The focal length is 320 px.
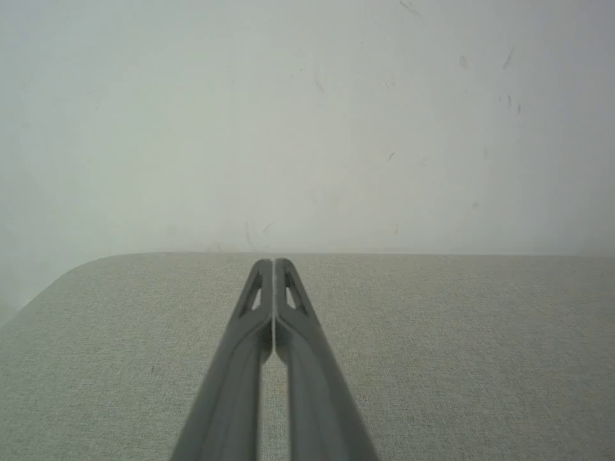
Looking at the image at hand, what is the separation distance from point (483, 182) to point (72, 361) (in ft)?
1.872

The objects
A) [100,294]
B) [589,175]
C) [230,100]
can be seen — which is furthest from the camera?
[589,175]

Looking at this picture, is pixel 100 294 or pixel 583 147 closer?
pixel 100 294

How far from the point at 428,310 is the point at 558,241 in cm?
40.1

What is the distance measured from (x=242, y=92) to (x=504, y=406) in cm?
42.8

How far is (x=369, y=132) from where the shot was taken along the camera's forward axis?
45.1 centimetres

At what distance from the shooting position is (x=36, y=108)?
40.5 cm

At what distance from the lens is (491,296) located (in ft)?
1.102

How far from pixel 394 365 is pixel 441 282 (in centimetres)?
13.6

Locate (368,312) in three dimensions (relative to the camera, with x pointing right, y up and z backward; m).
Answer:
(0.060, -0.082, -0.319)

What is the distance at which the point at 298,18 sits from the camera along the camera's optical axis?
0.377m

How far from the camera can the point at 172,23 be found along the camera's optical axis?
370 mm

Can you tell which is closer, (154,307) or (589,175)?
(154,307)

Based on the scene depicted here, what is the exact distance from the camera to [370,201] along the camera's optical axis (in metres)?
0.506

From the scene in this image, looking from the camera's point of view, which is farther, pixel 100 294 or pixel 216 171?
pixel 216 171

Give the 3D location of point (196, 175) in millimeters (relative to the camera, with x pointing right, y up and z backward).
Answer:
(-170, 85, -468)

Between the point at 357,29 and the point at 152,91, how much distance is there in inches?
11.08

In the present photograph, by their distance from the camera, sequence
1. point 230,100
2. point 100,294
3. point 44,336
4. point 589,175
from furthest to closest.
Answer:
point 589,175, point 230,100, point 100,294, point 44,336

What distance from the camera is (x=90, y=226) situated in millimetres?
499

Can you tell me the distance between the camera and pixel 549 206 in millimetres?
528

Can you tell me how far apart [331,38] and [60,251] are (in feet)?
1.839

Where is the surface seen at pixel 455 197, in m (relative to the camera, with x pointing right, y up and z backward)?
(0.232, 0.052, -0.511)

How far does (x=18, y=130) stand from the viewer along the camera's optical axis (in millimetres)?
417
